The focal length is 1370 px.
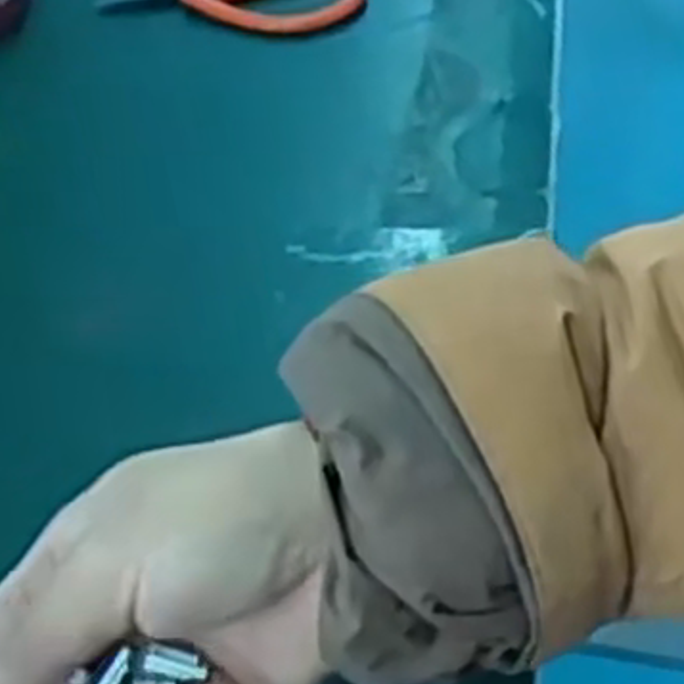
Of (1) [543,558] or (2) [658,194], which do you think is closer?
(1) [543,558]

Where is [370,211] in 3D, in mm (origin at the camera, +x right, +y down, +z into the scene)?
(12, -50, 540)

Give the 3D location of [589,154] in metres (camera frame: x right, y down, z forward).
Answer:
(0.382, -0.290, 2.106)

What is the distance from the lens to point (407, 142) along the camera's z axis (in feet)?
1.840

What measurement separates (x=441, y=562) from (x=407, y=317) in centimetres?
5.9

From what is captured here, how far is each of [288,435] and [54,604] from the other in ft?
0.226

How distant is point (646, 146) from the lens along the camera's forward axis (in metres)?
2.081

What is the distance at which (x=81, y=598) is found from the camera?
1.102ft

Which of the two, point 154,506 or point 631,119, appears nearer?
point 154,506

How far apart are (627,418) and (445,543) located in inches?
2.10

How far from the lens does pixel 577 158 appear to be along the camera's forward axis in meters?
2.101

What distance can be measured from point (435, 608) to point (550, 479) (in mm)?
40

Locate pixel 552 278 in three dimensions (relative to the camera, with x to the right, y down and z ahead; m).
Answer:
(0.052, -0.016, 0.334)

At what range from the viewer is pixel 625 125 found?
81.66 inches

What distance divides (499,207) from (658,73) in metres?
1.583

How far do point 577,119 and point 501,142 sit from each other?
157.7 cm

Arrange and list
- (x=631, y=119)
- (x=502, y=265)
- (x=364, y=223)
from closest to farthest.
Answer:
1. (x=502, y=265)
2. (x=364, y=223)
3. (x=631, y=119)

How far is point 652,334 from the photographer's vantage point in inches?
12.88

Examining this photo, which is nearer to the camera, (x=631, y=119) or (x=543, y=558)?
(x=543, y=558)

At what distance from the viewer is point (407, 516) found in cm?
30.8

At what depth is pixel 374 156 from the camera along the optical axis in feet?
1.863

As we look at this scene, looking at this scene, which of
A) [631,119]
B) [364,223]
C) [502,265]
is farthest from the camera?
[631,119]

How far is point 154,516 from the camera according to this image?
0.330 metres
